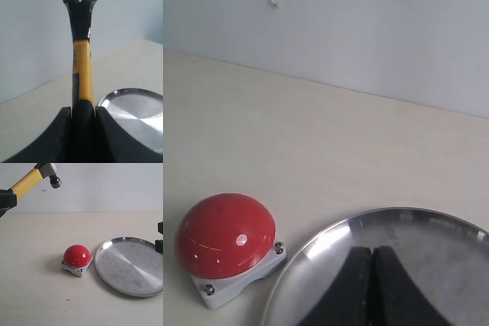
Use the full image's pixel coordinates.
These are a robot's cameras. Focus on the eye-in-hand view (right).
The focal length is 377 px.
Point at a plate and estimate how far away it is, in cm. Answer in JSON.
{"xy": [471, 307], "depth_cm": 36.6}
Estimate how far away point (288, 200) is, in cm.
47.4
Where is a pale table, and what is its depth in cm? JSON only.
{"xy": [356, 146], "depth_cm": 56.0}
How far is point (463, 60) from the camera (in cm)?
56.0
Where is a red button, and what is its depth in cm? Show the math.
Location: (224, 234)
Edge pixels: (202, 201), (252, 281)
Span in pixels = sqrt((252 - 202)**2 + (281 - 201)**2) = 94 px
Physical span ~ 9.4 cm
Distance = focal length * physical span / span in pixels = 377 * 9.4 / 94 = 37.7 cm
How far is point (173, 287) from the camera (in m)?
0.383
